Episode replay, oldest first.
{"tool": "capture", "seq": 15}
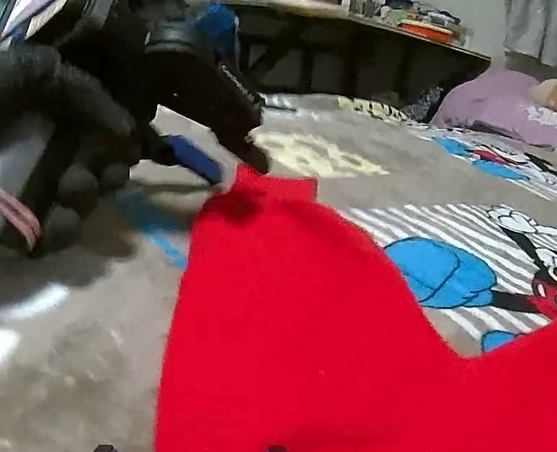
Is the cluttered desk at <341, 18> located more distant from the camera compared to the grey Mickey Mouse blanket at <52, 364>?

yes

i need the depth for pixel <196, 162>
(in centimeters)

34.9

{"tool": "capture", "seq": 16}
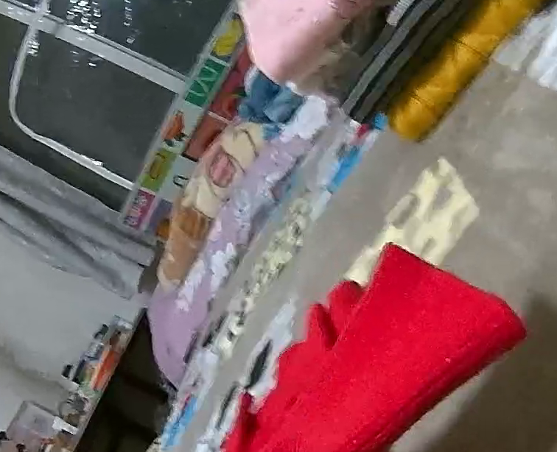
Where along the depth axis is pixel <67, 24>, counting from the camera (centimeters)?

172.2

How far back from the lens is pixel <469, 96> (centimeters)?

38.9

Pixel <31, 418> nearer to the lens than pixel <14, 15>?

no

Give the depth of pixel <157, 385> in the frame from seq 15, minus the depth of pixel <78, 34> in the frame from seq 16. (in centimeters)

-154.6

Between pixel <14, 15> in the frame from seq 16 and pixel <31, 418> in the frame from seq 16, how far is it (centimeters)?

160.6

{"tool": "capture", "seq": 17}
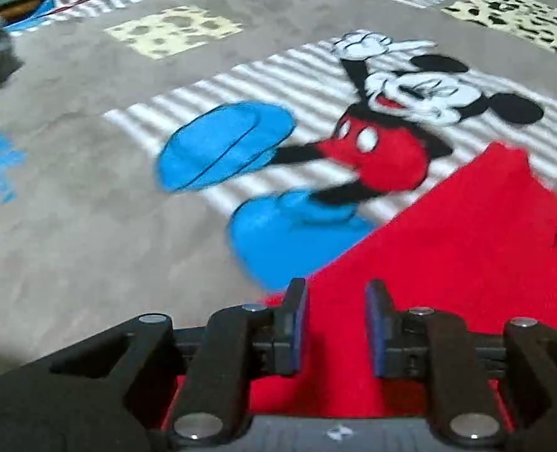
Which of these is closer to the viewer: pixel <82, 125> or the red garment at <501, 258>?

red garment at <501, 258>

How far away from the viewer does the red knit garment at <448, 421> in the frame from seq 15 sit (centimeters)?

18.3

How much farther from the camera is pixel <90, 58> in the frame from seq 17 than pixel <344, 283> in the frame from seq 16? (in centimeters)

6.4

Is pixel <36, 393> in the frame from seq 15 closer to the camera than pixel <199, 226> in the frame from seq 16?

yes

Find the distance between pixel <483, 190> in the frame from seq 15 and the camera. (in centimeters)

59.8

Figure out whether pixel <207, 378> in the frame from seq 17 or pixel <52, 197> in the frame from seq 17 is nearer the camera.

pixel <207, 378> in the frame from seq 17

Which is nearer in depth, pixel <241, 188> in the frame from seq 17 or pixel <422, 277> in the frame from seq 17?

pixel <422, 277> in the frame from seq 17

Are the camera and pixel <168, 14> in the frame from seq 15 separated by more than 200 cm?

no

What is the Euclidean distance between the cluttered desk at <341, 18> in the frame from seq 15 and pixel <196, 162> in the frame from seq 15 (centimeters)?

109.9

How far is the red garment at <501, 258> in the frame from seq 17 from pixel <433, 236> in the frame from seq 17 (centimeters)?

3.7

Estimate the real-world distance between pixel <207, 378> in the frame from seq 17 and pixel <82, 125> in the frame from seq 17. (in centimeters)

32.3

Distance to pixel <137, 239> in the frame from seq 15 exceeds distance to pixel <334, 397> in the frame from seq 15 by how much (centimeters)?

10.7

